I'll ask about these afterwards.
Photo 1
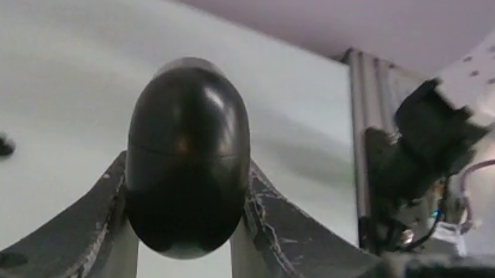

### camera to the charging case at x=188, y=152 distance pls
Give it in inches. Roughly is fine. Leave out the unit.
4

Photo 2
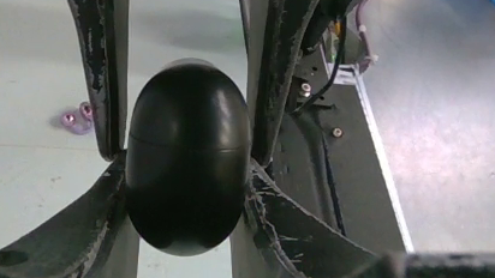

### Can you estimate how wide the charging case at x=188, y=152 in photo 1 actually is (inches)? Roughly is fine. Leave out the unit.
1

